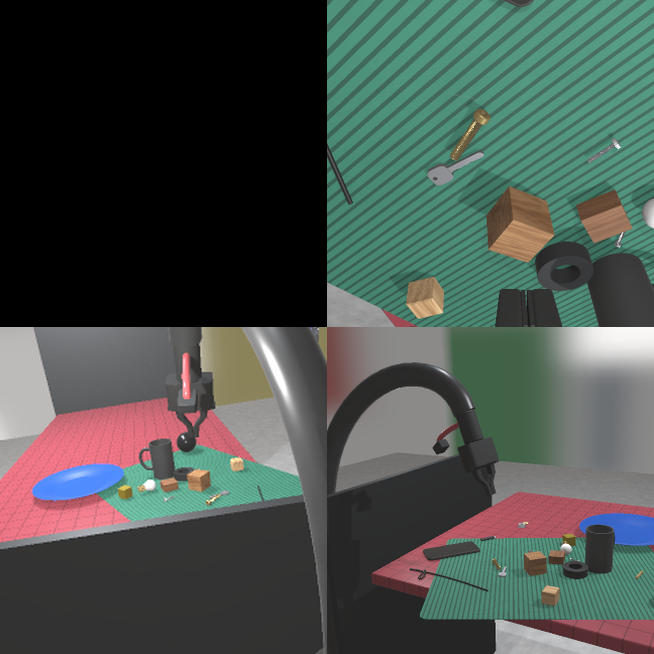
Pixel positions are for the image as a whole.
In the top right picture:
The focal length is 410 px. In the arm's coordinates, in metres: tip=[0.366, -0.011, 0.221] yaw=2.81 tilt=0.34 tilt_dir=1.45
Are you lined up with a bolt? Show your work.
Bolt: at (470, 133)
Going straight down, the gripper lands at: (498, 94)
Error right in the image ~ -0.023 m
Error up in the image ~ -0.029 m
Image right, in the arm's axes = (cos(yaw), sin(yaw)) = (cos(2.81), sin(2.81)) = (-0.946, 0.326)
Image up, in the arm's axes = (-sin(yaw), cos(yaw)) = (-0.326, -0.946)
Move = error right * image right + error up * image up = -0.023 * (-0.946, 0.326) + (-0.029) * (-0.326, -0.946) = (0.031, 0.020) m
New position = tip + move = (0.366, -0.011) + (0.031, 0.020) = (0.397, 0.009) m
Length of the move = sqrt(0.031**2 + 0.020**2) = 0.037 m
Lined up (within 0.02 m)? 0.037 >= 0.02, so no
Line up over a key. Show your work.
Key: at (446, 171)
Going straight down, the gripper lands at: (498, 94)
Error right in the image ~ -0.045 m
Error up in the image ~ -0.070 m
Image right, in the arm's axes = (cos(yaw), sin(yaw)) = (cos(2.81), sin(2.81)) = (-0.946, 0.326)
Image up, in the arm's axes = (-sin(yaw), cos(yaw)) = (-0.326, -0.946)
Move = error right * image right + error up * image up = -0.045 * (-0.946, 0.326) + (-0.070) * (-0.326, -0.946) = (0.065, 0.052) m
New position = tip + move = (0.366, -0.011) + (0.065, 0.052) = (0.431, 0.041) m
Length of the move = sqrt(0.065**2 + 0.052**2) = 0.083 m
Lined up already (within 0.02 m)? 0.083 >= 0.02, so no
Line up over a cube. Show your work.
Cube: at (518, 225)
Going straight down, the gripper lands at: (498, 94)
Error right in the image ~ 0.014 m
Error up in the image ~ -0.100 m
Image right, in the arm's axes = (cos(yaw), sin(yaw)) = (cos(2.81), sin(2.81)) = (-0.946, 0.326)
Image up, in the arm's axes = (-sin(yaw), cos(yaw)) = (-0.326, -0.946)
Move = error right * image right + error up * image up = 0.014 * (-0.946, 0.326) + (-0.100) * (-0.326, -0.946) = (0.019, 0.099) m
New position = tip + move = (0.366, -0.011) + (0.019, 0.099) = (0.385, 0.088) m
Length of the move = sqrt(0.019**2 + 0.099**2) = 0.101 m
Lined up already (within 0.02 m)? 0.101 >= 0.02, so no
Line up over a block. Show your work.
Block: at (604, 217)
Going straight down, the gripper lands at: (498, 94)
Error right in the image ~ 0.094 m
Error up in the image ~ -0.118 m
Image right, in the arm's axes = (cos(yaw), sin(yaw)) = (cos(2.81), sin(2.81)) = (-0.946, 0.326)
Image up, in the arm's axes = (-sin(yaw), cos(yaw)) = (-0.326, -0.946)
Move = error right * image right + error up * image up = 0.094 * (-0.946, 0.326) + (-0.118) * (-0.326, -0.946) = (-0.050, 0.142) m
New position = tip + move = (0.366, -0.011) + (-0.050, 0.142) = (0.316, 0.131) m
Length of the move = sqrt((-0.050)**2 + 0.142**2) = 0.151 m
Lined up already (within 0.02 m)? 0.151 >= 0.02, so no
